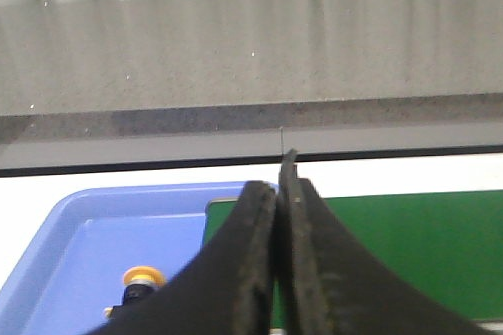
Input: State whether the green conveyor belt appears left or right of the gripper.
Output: Right.
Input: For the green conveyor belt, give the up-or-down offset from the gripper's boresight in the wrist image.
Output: Down: 0.186 metres.
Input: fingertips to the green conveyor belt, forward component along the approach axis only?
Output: 0.233 metres.
